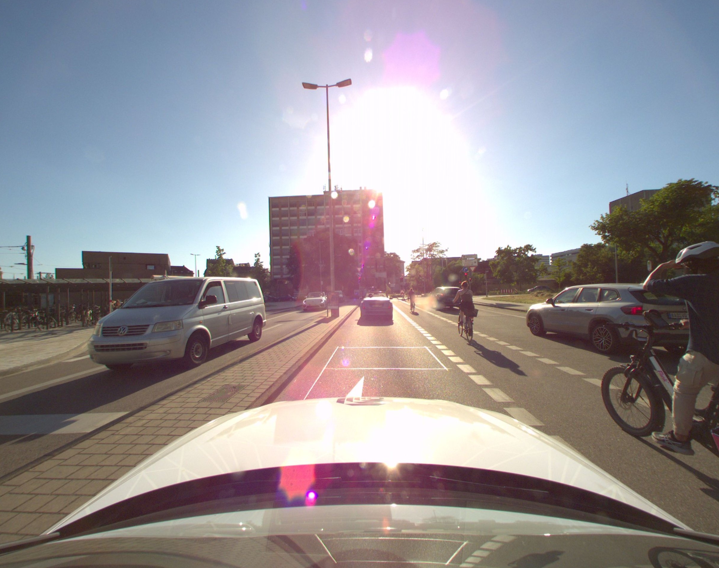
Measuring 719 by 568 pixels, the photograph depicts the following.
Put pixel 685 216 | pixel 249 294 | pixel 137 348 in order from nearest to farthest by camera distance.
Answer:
pixel 137 348
pixel 249 294
pixel 685 216

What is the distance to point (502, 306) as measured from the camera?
22147 millimetres

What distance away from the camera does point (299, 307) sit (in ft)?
88.7

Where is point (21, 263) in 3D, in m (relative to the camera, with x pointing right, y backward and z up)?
(-28.82, -24.28, 1.67)

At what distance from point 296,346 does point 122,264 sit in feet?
143

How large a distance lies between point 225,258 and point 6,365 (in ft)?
68.9

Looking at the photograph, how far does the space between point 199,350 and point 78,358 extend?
420 centimetres

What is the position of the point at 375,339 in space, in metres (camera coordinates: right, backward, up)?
(0.46, -8.71, -1.66)

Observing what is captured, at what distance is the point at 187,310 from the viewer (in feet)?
19.5

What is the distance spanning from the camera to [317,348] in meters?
7.11

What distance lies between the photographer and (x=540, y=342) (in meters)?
7.96

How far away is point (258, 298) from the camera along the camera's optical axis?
30.8 feet

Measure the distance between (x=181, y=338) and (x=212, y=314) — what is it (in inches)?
39.8

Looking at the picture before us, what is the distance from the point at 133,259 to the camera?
38836mm

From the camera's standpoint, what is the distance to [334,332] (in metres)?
10.0

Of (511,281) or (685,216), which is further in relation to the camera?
(511,281)

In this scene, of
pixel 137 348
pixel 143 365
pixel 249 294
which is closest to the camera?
pixel 137 348

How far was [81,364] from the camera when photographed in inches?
261

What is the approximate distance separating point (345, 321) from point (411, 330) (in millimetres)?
3832

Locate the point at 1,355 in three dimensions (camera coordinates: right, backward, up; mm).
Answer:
(-9569, -7566, -1901)

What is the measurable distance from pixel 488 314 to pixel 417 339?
32.0ft

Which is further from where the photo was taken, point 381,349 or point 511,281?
point 511,281

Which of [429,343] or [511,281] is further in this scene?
[511,281]
